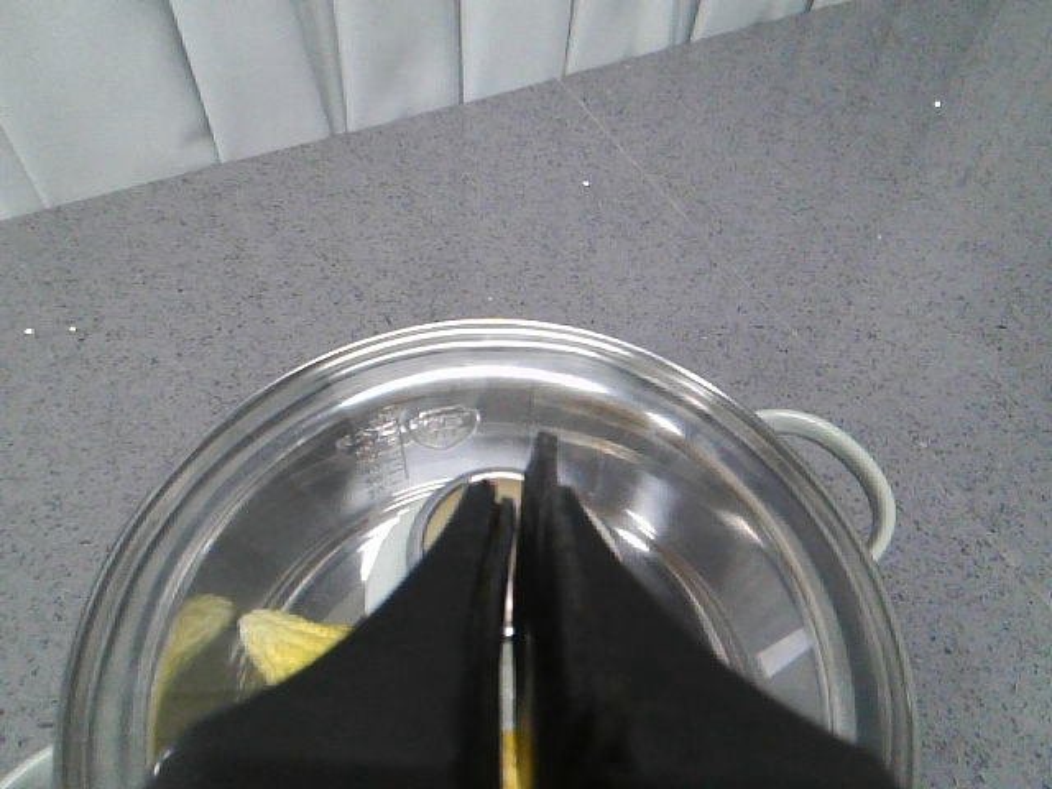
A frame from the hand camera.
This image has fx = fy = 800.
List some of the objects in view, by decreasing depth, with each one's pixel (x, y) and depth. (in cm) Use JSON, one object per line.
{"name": "stainless steel pot", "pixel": [322, 490], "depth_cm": 30.3}
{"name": "yellow object", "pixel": [280, 645], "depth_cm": 29.0}

